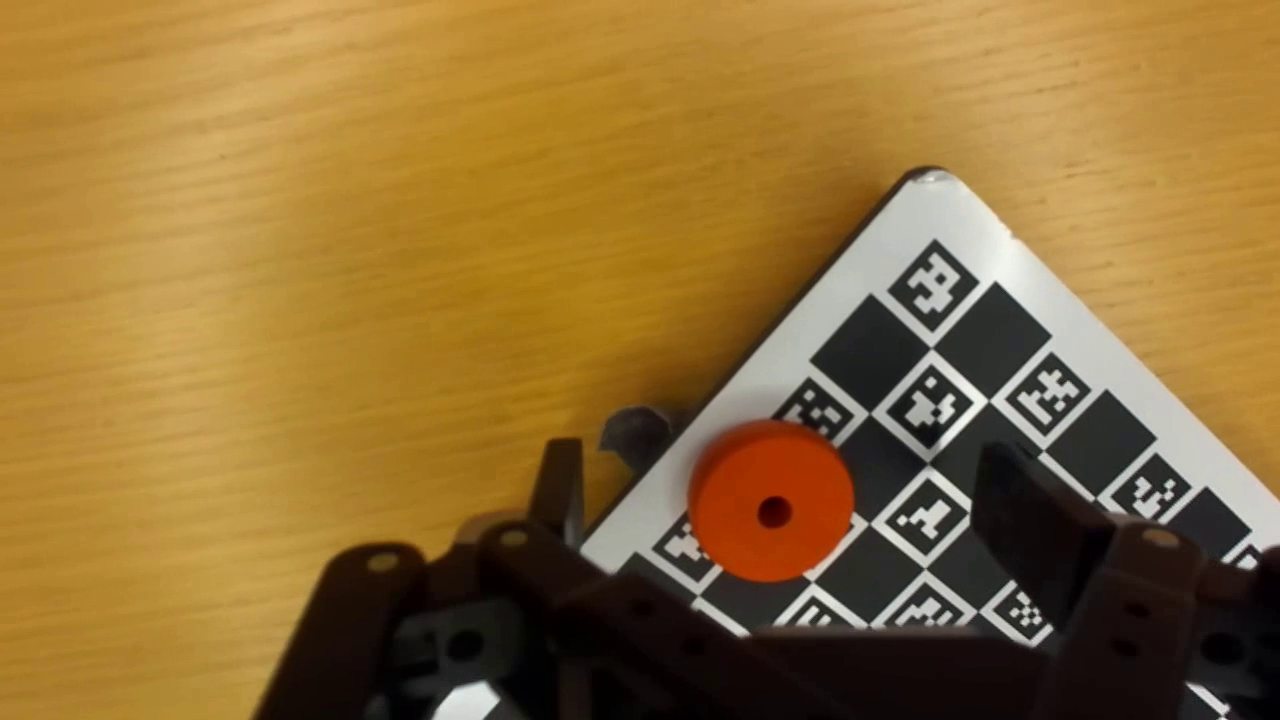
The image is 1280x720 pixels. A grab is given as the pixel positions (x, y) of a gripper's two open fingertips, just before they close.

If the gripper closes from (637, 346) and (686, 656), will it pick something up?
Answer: No

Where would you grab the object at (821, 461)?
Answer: [[651, 551], [881, 433]]

